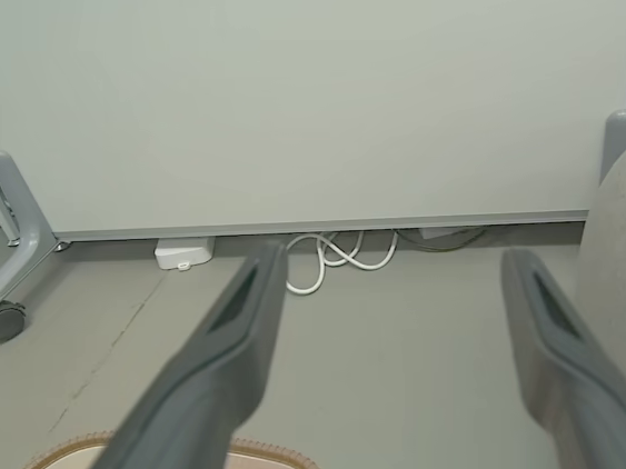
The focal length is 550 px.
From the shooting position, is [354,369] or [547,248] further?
[547,248]

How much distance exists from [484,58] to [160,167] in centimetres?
52.2

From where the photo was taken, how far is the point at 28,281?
3.483 feet

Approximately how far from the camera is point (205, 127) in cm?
84.1

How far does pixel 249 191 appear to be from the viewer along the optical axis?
2.934 feet

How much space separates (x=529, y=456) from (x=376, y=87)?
50.6cm

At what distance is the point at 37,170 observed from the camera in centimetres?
95.7

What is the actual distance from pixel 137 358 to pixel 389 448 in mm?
409

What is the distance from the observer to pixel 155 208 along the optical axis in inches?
37.56

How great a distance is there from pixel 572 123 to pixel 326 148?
355mm

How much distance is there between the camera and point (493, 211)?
82.1 centimetres

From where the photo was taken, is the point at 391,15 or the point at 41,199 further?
the point at 41,199

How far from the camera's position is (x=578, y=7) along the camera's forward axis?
624 millimetres

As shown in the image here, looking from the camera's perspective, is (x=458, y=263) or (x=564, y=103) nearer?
(x=564, y=103)

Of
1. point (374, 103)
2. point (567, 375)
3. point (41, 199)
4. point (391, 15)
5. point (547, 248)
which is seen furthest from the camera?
point (41, 199)

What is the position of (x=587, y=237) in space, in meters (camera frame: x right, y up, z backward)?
(0.270, -0.003, -0.503)

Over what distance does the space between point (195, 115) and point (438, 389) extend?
0.522 metres

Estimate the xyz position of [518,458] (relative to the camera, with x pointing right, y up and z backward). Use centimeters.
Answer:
(22.5, -24.8, -57.0)

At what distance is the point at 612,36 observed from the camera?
24.95 inches

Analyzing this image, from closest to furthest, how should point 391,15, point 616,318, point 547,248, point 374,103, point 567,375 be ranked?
point 567,375, point 616,318, point 391,15, point 374,103, point 547,248

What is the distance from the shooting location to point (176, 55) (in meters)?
0.782

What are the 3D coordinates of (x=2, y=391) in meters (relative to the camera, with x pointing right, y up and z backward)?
(-0.438, -0.224, -0.837)

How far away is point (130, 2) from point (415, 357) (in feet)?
1.978
